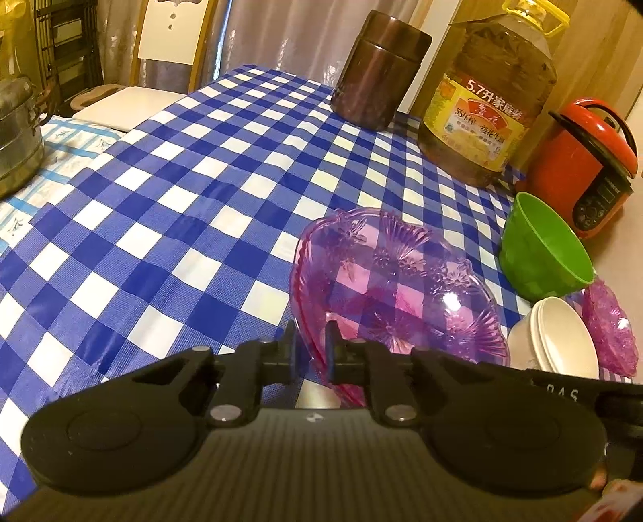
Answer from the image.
From the camera's viewpoint, the farther of the brown canister at (378, 72) and the big oil bottle at (486, 108) is the brown canister.
Between the spot at pixel (459, 365) and the blue checked tablecloth at (181, 225), the nearer to the camera turns out to be the spot at pixel (459, 365).
From the lens, the green bowl at (547, 249) is about 24 centimeters away.
